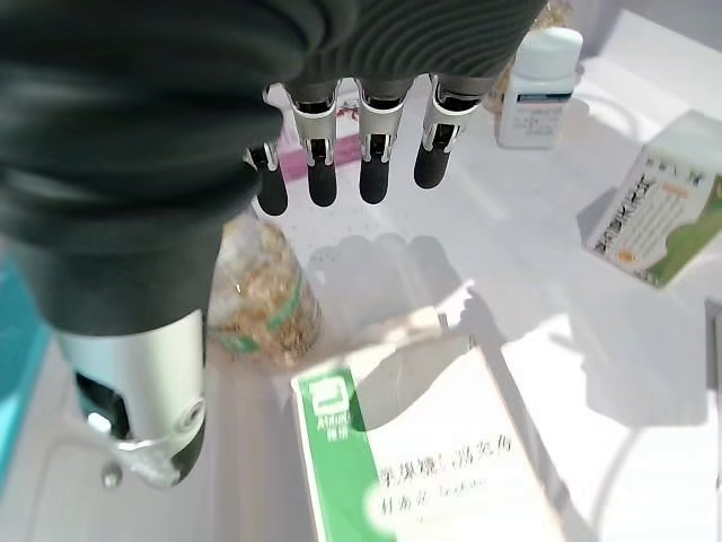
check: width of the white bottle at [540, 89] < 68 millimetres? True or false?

true

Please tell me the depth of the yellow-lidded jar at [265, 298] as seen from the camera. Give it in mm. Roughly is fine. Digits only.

156

